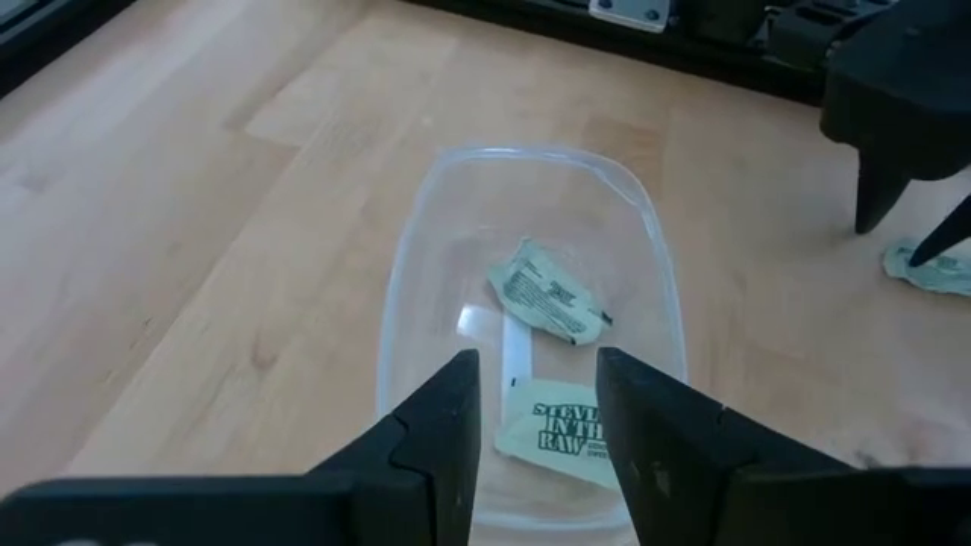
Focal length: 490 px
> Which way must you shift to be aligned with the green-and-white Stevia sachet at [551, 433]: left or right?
right
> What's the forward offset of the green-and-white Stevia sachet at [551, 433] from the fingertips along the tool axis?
45 millimetres
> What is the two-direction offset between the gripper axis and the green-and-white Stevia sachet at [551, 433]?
right by 11 millimetres and down by 53 millimetres
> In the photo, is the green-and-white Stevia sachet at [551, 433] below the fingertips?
yes
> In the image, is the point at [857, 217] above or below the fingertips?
above
